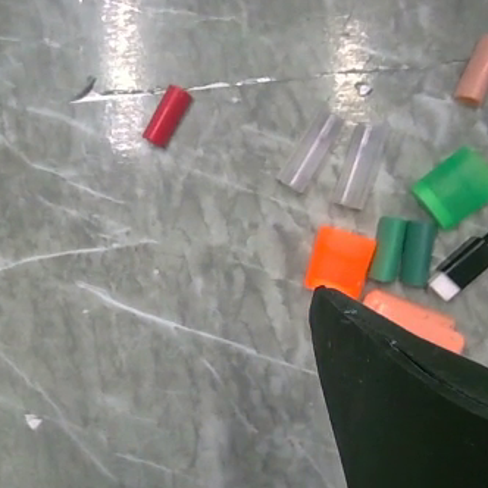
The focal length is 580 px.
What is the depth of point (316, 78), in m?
0.28
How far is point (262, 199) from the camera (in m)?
0.29
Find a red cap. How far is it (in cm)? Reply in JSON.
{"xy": [177, 100], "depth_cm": 28.7}
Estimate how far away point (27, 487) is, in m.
0.32
